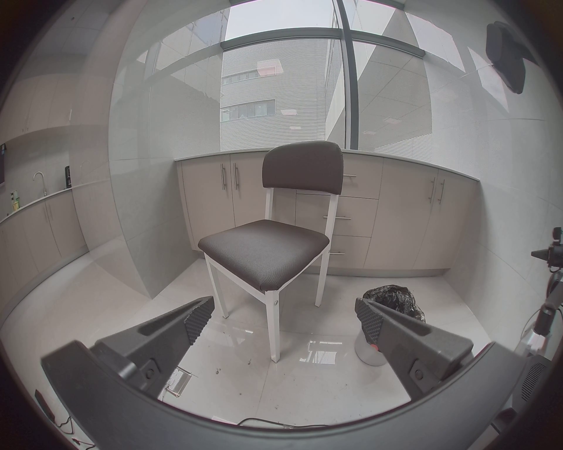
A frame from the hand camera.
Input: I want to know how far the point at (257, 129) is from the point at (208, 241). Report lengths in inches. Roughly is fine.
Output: 45 inches
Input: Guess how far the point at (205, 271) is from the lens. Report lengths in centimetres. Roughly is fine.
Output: 102 centimetres
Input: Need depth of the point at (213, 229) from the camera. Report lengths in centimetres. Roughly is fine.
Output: 98 centimetres
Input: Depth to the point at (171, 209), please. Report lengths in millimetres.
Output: 852 millimetres
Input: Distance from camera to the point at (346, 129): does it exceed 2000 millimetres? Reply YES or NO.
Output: NO
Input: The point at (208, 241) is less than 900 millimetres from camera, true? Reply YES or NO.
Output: YES
